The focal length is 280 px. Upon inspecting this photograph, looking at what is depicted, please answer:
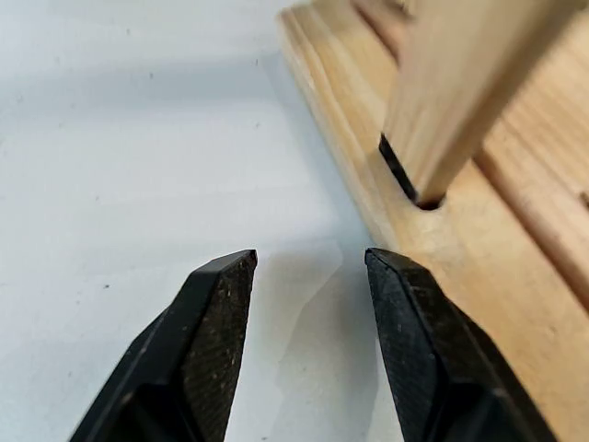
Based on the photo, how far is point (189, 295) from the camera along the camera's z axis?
66mm

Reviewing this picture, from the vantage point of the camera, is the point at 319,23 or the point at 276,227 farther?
the point at 319,23

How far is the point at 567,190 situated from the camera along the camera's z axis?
94 mm

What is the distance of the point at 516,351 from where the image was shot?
0.08 metres

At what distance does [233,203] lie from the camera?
108 millimetres

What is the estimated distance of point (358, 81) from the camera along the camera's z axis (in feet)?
0.40

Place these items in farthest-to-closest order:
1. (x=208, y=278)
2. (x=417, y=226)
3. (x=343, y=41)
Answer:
(x=343, y=41)
(x=417, y=226)
(x=208, y=278)

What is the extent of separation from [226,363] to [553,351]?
8.9 cm

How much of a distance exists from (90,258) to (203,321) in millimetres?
71

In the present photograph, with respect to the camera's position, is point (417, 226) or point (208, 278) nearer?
point (208, 278)

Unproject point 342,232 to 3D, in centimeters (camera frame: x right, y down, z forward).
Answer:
(1.5, -0.3, 10.5)

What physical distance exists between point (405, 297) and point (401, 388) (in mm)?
23

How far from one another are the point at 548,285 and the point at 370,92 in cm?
9.4

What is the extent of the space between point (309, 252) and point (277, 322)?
0.091ft

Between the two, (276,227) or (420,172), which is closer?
(420,172)

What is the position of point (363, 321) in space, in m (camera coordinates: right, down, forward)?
(0.021, 0.029, 0.097)

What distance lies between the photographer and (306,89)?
0.13m

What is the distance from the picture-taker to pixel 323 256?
105 mm

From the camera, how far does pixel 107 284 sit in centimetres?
10.0

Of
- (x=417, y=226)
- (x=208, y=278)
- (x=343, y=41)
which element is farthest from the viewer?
(x=343, y=41)

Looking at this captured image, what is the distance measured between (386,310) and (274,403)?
4.6 centimetres

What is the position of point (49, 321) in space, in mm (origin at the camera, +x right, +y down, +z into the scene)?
(-87, 28, 95)

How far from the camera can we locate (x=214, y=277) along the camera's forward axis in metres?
0.07
